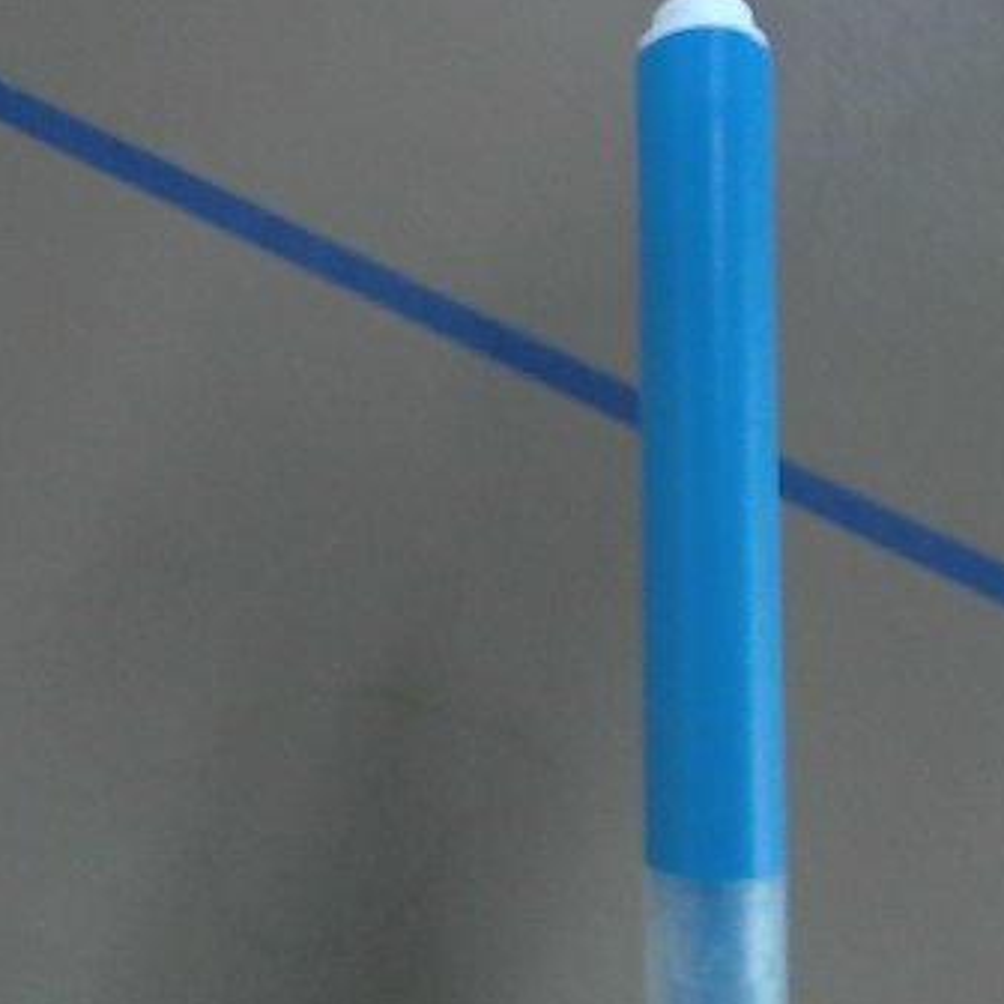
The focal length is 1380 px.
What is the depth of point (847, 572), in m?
0.356
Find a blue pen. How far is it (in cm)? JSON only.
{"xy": [709, 491], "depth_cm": 14.9}
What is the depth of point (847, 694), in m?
0.353
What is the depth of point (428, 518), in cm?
35.4
